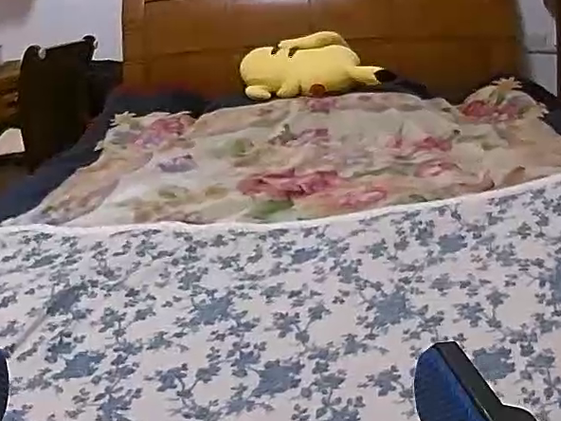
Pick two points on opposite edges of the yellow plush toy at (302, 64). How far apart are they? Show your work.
Physical size ≈ 37.9 cm
Edge pixels: (240, 73), (358, 58)
Apparent size = sqrt((358 - 240)^2 + (73 - 58)^2) = 119 px
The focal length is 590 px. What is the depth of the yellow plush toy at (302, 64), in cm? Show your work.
Distance from the camera = focal length * physical size / apparent size = 590 * 37.9 / 119 = 187.9 cm
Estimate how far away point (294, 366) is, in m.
0.57
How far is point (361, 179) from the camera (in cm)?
114.0
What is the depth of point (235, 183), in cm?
122.6
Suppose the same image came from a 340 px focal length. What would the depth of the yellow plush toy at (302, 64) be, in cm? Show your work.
Distance from the camera = focal length * physical size / apparent size = 340 * 37.9 / 119 = 108.3 cm
